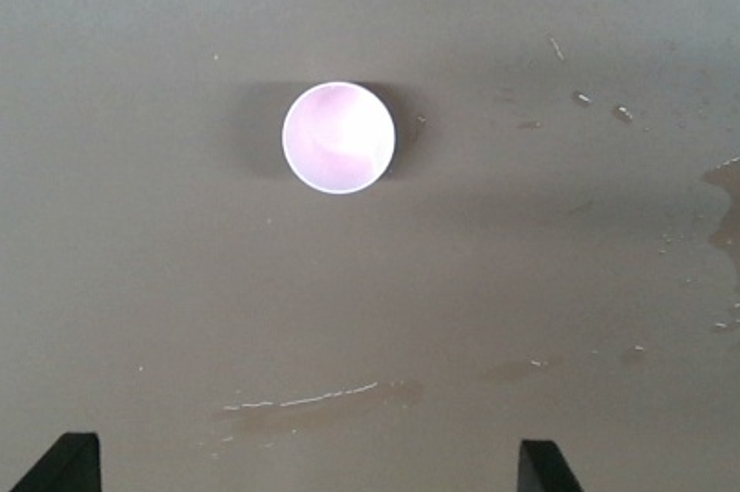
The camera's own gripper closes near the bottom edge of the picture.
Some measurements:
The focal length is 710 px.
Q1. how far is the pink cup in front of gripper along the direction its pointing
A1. 15.9 inches

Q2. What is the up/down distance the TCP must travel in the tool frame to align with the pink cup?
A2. up: 3.6 inches

